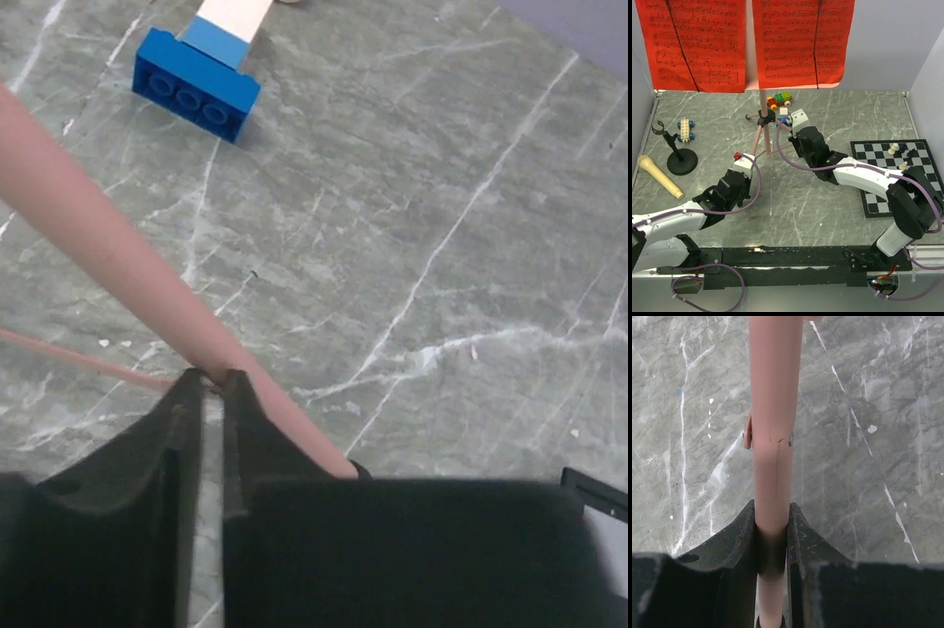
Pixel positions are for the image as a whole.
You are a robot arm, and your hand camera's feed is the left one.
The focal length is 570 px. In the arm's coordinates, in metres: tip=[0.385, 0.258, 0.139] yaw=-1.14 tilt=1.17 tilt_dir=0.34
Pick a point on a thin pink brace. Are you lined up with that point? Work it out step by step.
Thin pink brace: at (23, 340)
Where the gripper would land if it went straight down: (164, 427)
Offset right in the picture: about -0.067 m
Offset up in the picture: about 0.038 m
Picture right, in the arm's axes = (cos(yaw), sin(yaw)) = (cos(-1.14), sin(-1.14)) = (0.418, -0.909)
Picture up, in the arm's axes = (-sin(yaw), cos(yaw)) = (0.909, 0.418)
Move = offset right * picture right + offset up * picture up = -0.067 * (0.418, -0.909) + 0.038 * (0.909, 0.418) = (0.007, 0.077) m
Goal = tip + move = (0.385, 0.258) + (0.007, 0.077) = (0.392, 0.335) m
Length of the move = sqrt(0.007^2 + 0.077^2) = 0.077 m
Lined up (within 0.02 m)? 0.077 >= 0.02, so no
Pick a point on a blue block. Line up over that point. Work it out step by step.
Blue block: at (199, 85)
Where the gripper would land if it went straight down: (164, 427)
Offset right in the picture: about 0.008 m
Offset up in the picture: about 0.168 m
Picture right, in the arm's axes = (cos(yaw), sin(yaw)) = (cos(-1.14), sin(-1.14)) = (0.418, -0.909)
Picture up, in the arm's axes = (-sin(yaw), cos(yaw)) = (0.909, 0.418)
Move = offset right * picture right + offset up * picture up = 0.008 * (0.418, -0.909) + 0.168 * (0.909, 0.418) = (0.156, 0.063) m
Goal = tip + move = (0.385, 0.258) + (0.156, 0.063) = (0.541, 0.321) m
Length of the move = sqrt(0.156^2 + 0.063^2) = 0.168 m
Already lined up (within 0.02 m)? 0.168 >= 0.02, so no
